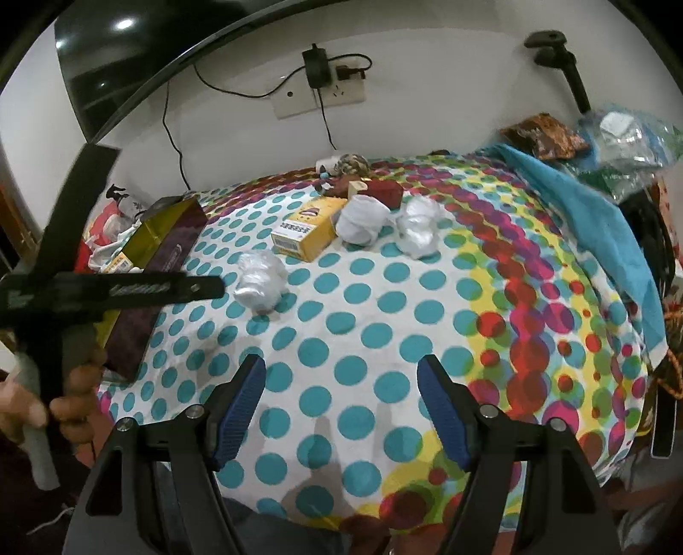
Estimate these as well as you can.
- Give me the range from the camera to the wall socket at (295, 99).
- Looks like 372 mm.
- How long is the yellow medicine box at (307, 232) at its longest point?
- Looks like 93 mm.
